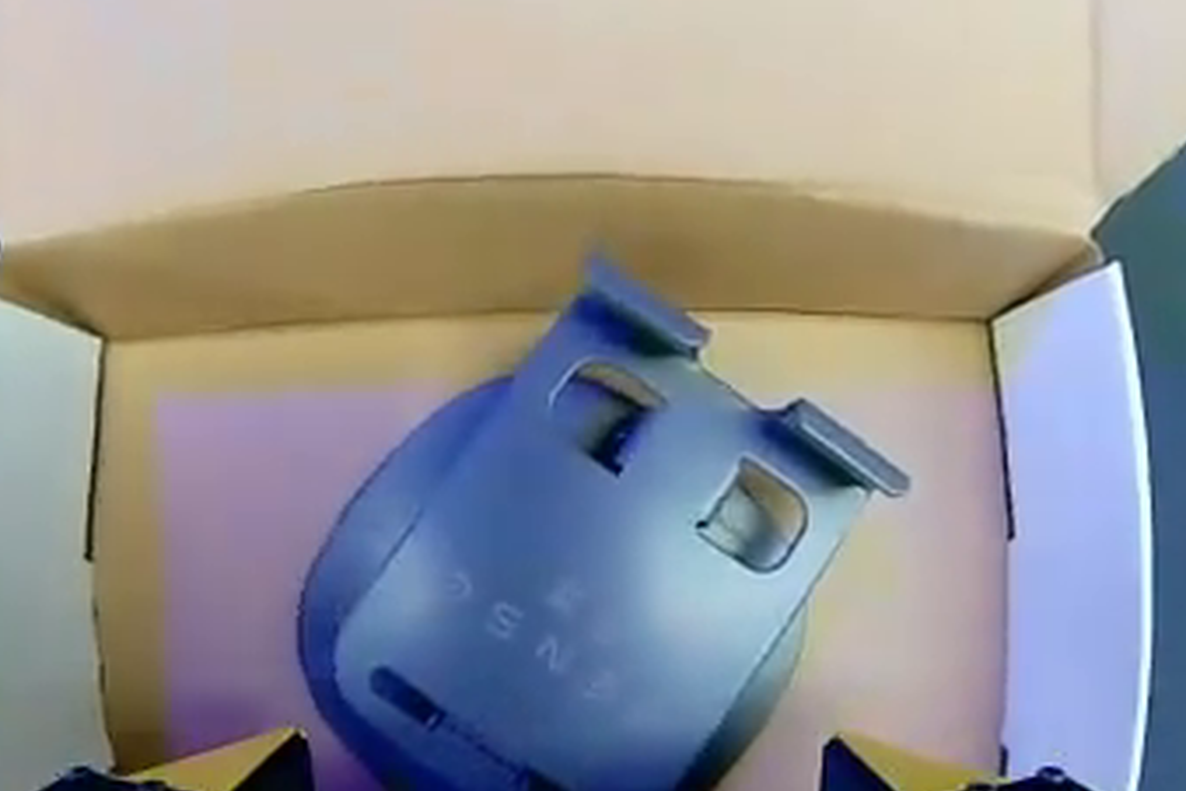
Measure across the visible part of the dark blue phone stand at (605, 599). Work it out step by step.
Actual size ≈ 7.8 cm
Endpoints: (391, 451), (768, 712)
Size in the image = sqrt((768 - 391)^2 + (712 - 451)^2) = 459 px
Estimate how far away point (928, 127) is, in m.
0.09
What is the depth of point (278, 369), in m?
0.13
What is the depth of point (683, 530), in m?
0.11
